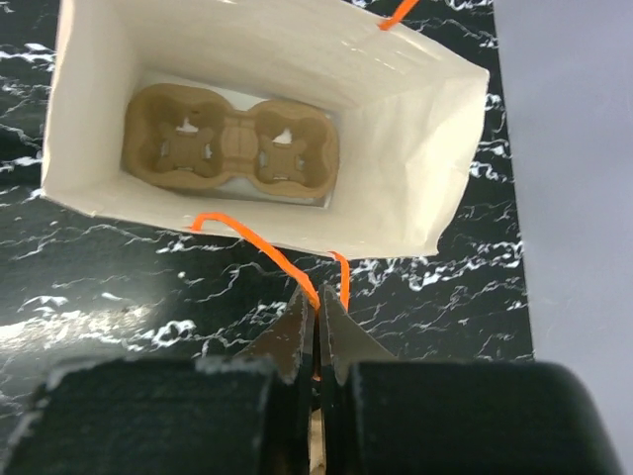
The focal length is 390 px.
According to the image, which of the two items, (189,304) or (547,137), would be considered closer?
(189,304)

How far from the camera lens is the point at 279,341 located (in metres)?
0.089

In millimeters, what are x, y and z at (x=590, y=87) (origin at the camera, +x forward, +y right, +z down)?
(484, 342, -195)

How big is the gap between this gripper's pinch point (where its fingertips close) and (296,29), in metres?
0.199

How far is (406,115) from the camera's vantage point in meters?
0.308

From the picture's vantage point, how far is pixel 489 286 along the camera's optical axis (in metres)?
0.579

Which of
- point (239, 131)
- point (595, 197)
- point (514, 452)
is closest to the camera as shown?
point (514, 452)

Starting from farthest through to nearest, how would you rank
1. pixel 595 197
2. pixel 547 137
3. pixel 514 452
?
pixel 547 137
pixel 595 197
pixel 514 452

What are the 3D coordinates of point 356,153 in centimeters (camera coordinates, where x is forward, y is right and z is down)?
(38.1, 3.5, -8.6)

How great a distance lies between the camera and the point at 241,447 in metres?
0.033

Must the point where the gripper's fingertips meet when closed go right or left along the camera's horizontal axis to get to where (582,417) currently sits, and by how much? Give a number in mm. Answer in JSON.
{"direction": "right", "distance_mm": 23}

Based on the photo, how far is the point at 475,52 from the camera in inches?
23.21

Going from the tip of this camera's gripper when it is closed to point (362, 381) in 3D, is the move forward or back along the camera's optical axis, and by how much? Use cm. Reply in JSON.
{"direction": "back", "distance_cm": 11.5}

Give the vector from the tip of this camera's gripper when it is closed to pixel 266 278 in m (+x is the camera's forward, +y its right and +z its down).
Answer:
(0.309, -0.062, 0.024)

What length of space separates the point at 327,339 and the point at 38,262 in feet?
1.311

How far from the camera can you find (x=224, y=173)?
1.159ft

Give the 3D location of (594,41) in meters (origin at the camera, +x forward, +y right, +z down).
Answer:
(0.474, 0.340, -0.248)

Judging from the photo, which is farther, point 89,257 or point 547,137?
point 547,137

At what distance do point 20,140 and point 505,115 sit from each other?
2.094 feet

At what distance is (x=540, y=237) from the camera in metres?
0.577

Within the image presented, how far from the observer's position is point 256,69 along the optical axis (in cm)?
33.9

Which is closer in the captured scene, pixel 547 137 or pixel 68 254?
pixel 68 254

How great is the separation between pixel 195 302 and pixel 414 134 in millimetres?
290

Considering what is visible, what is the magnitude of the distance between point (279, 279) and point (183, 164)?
172mm

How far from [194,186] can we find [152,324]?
0.543ft

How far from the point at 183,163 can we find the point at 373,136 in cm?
18.2

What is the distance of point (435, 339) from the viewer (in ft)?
1.772
